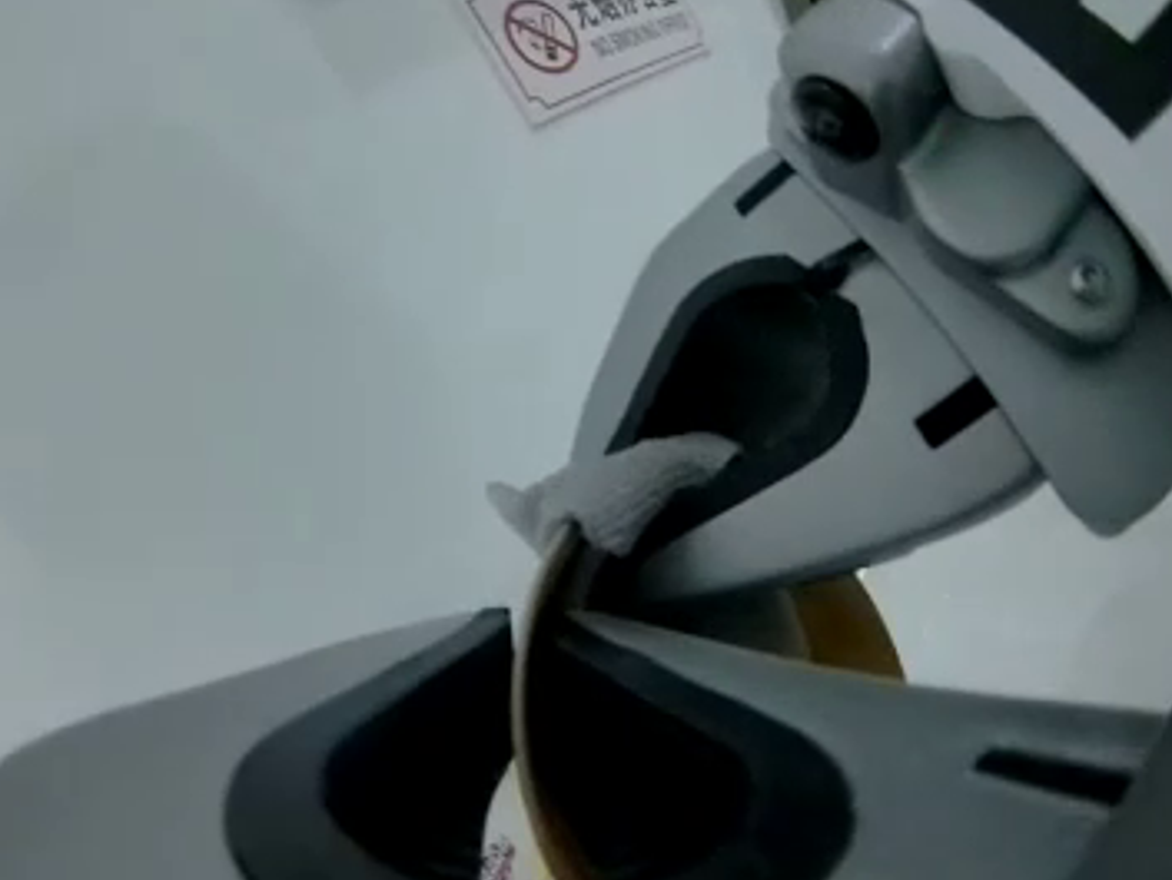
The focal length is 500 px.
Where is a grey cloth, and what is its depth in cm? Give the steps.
Pixel: (609, 496)
Edge pixels: (608, 455), (633, 545)
Size in the image = sqrt((633 - 608)^2 + (545 - 455)^2) = 93 px
Physical size ≈ 2.0 cm
Distance = focal length * physical size / size in the image = 500 * 2.0 / 93 = 10.8 cm
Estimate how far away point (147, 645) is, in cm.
21.1
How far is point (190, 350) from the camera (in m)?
0.230
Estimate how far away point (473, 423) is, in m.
0.306
